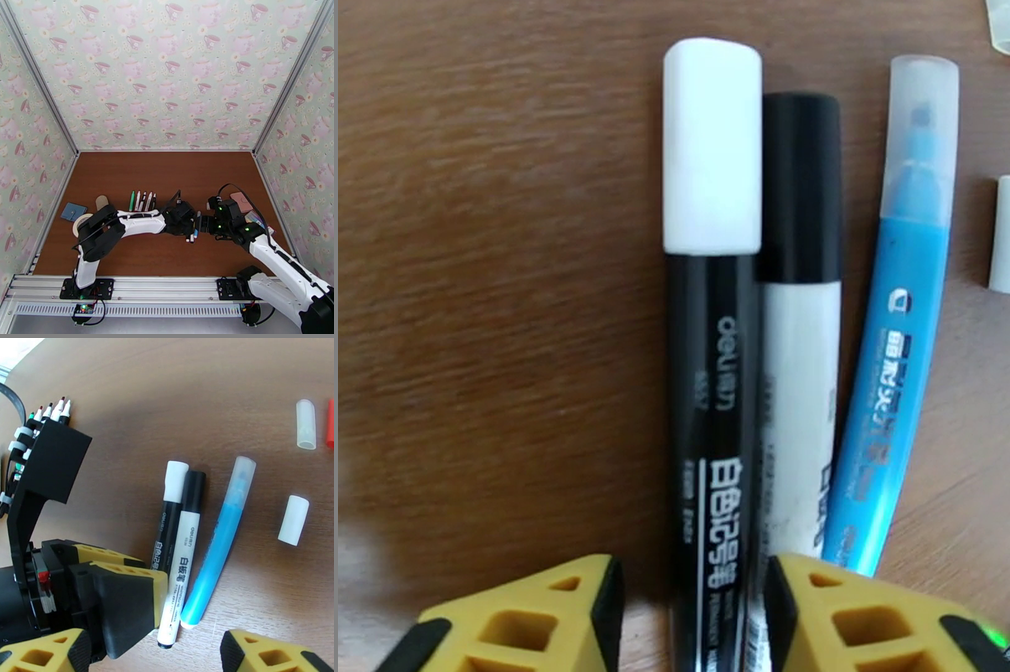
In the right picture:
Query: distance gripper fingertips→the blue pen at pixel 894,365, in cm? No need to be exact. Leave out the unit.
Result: 5
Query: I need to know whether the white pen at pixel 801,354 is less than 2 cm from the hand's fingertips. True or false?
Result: False
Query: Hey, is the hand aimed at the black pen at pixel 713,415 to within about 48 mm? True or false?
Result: True
